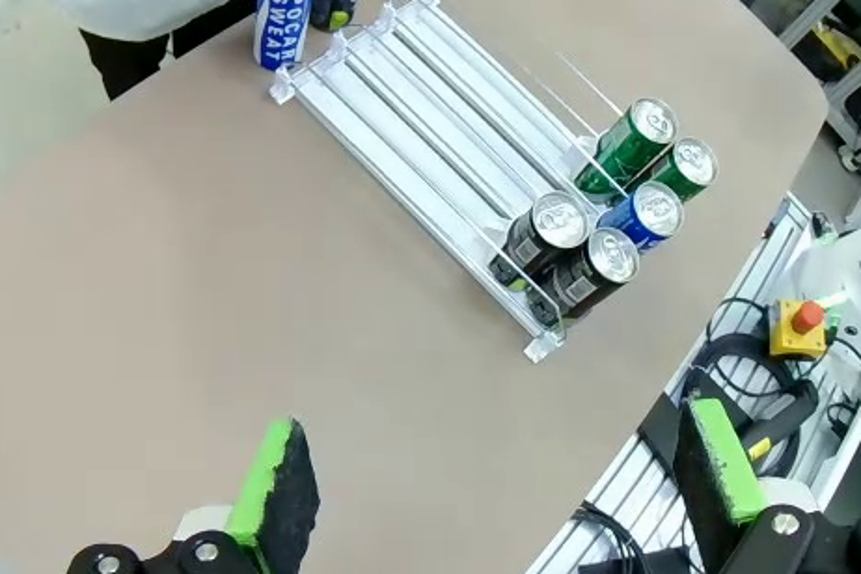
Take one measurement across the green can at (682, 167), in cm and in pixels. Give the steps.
True size ≈ 4.7 cm
Edges: (668, 153), (704, 189)
Size in pixels = √((704 - 668)² + (189 - 153)²) = 51 px
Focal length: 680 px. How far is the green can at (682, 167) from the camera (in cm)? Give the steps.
Distance = focal length × true size / size in pixels = 680 × 4.7 / 51 = 62.7 cm
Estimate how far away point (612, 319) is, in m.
0.676
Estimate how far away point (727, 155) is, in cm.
82.0
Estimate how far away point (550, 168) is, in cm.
71.6
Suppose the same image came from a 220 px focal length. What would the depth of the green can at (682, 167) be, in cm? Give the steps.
Distance = focal length × true size / size in pixels = 220 × 4.7 / 51 = 20.3 cm
